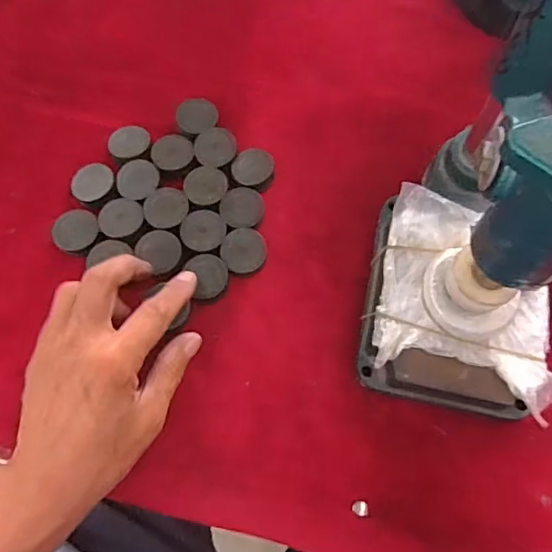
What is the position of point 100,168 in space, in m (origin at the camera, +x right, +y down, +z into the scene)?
(-0.136, -0.084, 0.415)

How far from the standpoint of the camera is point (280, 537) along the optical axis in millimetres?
348

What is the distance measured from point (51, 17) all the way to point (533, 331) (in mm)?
465

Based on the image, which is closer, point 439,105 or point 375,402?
point 375,402

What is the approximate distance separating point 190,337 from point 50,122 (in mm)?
217

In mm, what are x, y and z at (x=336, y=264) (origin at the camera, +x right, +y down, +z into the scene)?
(45, -9, 402)

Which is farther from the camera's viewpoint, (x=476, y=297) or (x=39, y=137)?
(x=39, y=137)

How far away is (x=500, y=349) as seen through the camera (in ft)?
1.150

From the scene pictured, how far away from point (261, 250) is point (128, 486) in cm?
17.5

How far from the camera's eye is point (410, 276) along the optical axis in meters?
0.365

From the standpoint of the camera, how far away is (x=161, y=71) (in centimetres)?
46.0

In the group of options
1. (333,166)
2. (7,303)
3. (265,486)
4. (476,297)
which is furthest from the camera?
(333,166)

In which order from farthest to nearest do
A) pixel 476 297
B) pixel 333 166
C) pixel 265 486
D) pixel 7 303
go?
pixel 333 166
pixel 7 303
pixel 265 486
pixel 476 297

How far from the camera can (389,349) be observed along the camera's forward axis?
34.9 centimetres

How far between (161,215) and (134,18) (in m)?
0.204

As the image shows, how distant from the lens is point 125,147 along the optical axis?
0.417 m

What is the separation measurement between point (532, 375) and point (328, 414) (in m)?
0.130

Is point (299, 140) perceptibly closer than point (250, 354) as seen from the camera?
No

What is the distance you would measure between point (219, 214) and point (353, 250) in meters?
0.103

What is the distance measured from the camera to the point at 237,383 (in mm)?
377

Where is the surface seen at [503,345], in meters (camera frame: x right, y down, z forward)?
(0.145, 0.044, 0.352)

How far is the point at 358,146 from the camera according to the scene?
17.17 inches

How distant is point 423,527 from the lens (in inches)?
14.03
